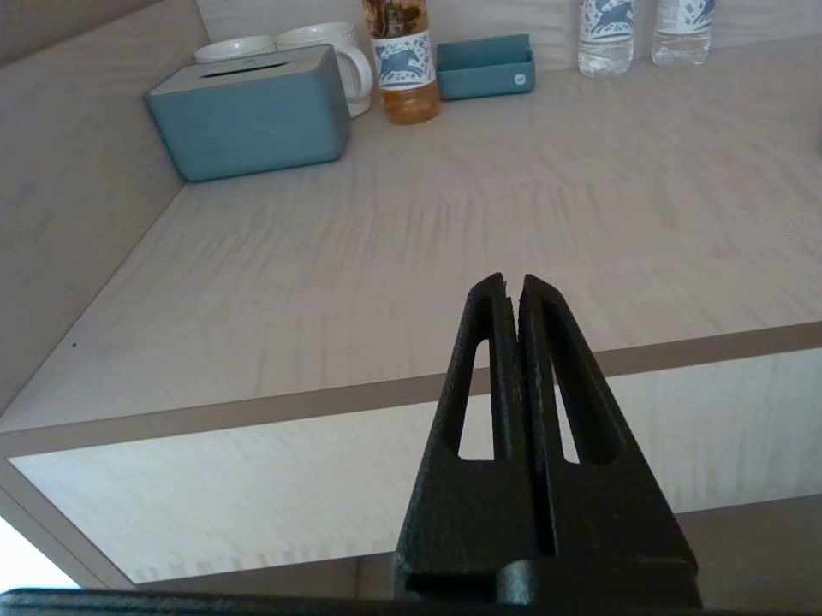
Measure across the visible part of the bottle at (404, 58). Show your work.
Physical size ≈ 5.8 cm
Opposite edges: (375, 63), (432, 55)
Size in the image = √((432 − 375)² + (63 − 55)²) = 58 px
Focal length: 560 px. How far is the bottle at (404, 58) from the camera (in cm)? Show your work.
Depth = focal length × physical size ÷ size in the image = 560 × 5.8 ÷ 58 = 56.0 cm
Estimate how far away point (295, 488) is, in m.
0.327
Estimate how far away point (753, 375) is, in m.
0.289
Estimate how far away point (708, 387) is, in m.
0.293
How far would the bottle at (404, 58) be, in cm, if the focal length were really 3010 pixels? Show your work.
Depth = focal length × physical size ÷ size in the image = 3010 × 5.8 ÷ 58 = 301.0 cm
